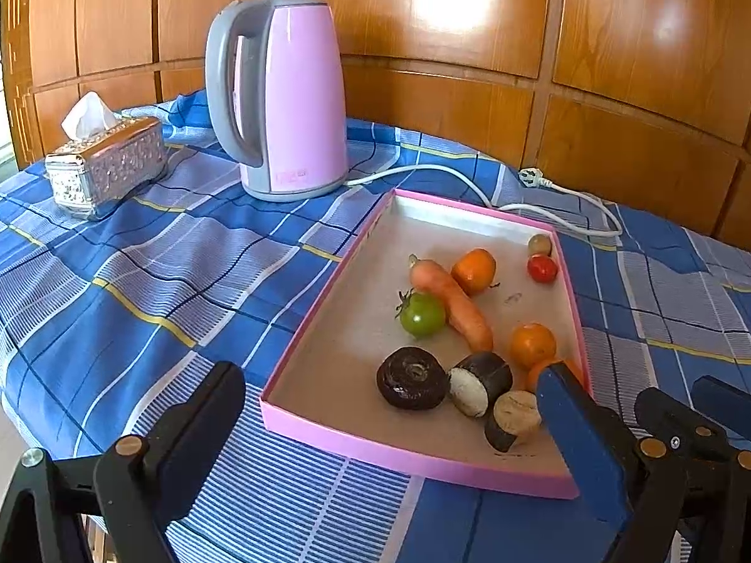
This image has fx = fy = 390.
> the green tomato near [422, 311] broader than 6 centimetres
No
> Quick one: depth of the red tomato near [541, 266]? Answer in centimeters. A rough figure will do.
35
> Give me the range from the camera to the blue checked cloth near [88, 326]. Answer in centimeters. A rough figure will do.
24
